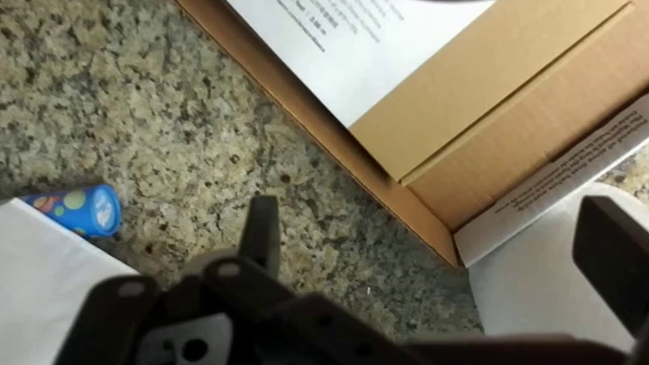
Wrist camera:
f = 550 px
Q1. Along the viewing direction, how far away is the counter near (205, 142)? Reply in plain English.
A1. The camera sees the counter near (205, 142) at a depth of 374 mm.

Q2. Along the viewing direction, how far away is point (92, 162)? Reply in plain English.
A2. The camera sees point (92, 162) at a depth of 385 mm.

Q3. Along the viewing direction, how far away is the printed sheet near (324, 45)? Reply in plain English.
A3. The camera sees the printed sheet near (324, 45) at a depth of 311 mm.

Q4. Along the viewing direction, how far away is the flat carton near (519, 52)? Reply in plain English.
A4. The camera sees the flat carton near (519, 52) at a depth of 309 mm.

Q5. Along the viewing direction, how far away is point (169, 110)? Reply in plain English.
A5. The camera sees point (169, 110) at a depth of 366 mm.

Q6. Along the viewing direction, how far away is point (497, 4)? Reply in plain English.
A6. The camera sees point (497, 4) at a depth of 298 mm.

